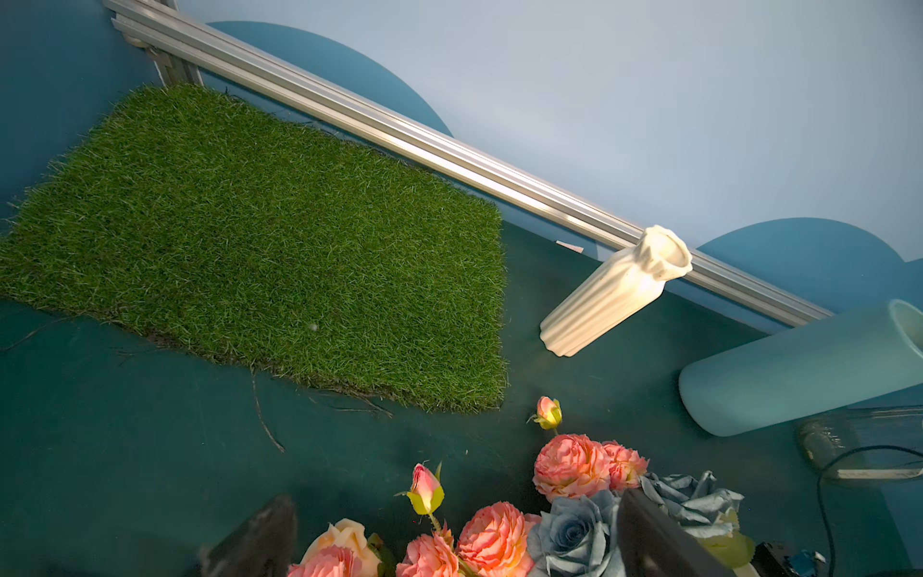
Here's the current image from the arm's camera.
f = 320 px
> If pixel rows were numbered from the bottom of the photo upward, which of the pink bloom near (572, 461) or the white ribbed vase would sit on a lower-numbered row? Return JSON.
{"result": "the pink bloom"}
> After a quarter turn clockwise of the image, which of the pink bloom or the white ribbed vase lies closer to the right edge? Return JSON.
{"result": "the white ribbed vase"}
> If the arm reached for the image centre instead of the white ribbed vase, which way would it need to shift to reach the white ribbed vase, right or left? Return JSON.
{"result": "right"}
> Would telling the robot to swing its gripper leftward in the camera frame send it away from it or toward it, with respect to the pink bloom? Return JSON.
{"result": "away from it"}
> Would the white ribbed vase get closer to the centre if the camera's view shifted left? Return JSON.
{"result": "no"}
